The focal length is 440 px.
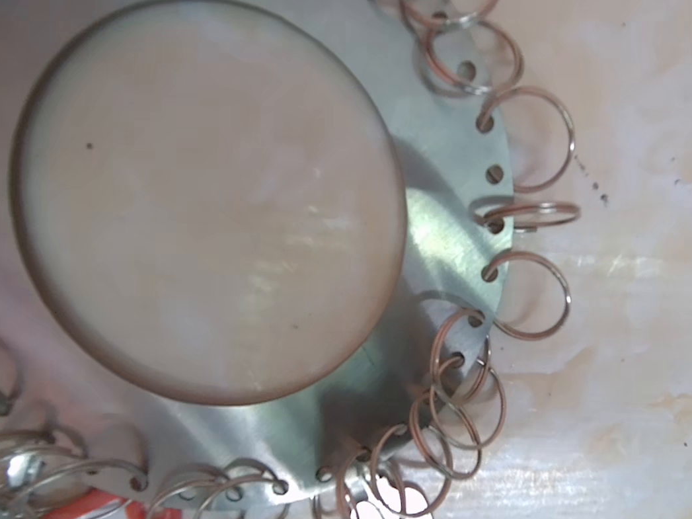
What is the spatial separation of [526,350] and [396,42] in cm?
7.9

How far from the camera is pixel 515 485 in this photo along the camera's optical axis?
0.384ft

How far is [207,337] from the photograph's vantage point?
0.397 ft

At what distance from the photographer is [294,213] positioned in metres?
0.116

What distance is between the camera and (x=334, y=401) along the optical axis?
4.68 inches

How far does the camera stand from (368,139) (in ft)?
0.369

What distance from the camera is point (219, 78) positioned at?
4.51 inches

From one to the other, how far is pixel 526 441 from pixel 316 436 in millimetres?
59

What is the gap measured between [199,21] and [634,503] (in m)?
0.166

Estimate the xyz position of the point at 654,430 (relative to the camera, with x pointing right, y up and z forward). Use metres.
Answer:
(0.091, -0.047, 0.111)

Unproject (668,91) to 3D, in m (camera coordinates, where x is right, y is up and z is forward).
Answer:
(0.083, 0.041, 0.104)

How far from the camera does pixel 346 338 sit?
0.118m

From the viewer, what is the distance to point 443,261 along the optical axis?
0.113 metres

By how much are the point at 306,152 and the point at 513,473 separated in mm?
99

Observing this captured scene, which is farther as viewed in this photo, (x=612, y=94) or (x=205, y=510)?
(x=205, y=510)

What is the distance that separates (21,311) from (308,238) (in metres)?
0.069

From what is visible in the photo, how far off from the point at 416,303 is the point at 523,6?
7.2cm

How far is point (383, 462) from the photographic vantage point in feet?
0.394

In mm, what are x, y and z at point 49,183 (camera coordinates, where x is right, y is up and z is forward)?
(-65, 15, 121)
